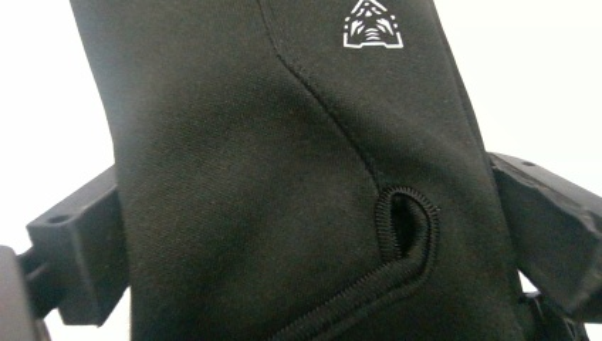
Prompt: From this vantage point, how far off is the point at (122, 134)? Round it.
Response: 7 centimetres.

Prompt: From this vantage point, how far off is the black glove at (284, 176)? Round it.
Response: 7 centimetres.

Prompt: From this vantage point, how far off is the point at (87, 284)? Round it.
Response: 7 centimetres.

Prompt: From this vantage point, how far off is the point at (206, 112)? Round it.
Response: 7 centimetres.

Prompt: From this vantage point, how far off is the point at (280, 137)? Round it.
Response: 7 centimetres.

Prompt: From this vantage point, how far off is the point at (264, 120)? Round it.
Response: 7 centimetres.

